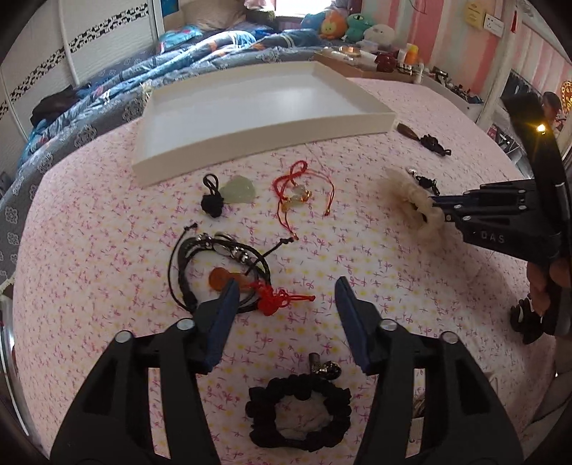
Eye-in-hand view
Query: Is distance camera to the black scrunchie at (300,415) smaller than 200 mm? Answer yes or no.
Result: Yes
Query: Less than 300 mm between the lens and the spot at (259,140)? Answer yes or no.
Result: Yes
Query: the depth at the spot at (385,84)? Report lengths in mm.
Result: 396
Query: The spot at (360,224) closer than 80 mm to the lens? Answer yes or no.
Result: No
Query: What is the distance between the camera and the spot at (243,59)? Report lengths in mm.
Result: 540
Query: Ranking the spot at (212,254) and the spot at (353,197) by distance from the camera, which comes out farther?
Result: spot at (353,197)
Query: What's the range from the camera to the spot at (229,63)? Report lengths in mm.
Result: 527
Query: If I drew a straight line from the spot at (353,197) to the black scrunchie at (300,415), how long would it be? Report lengths in mm.
Result: 187
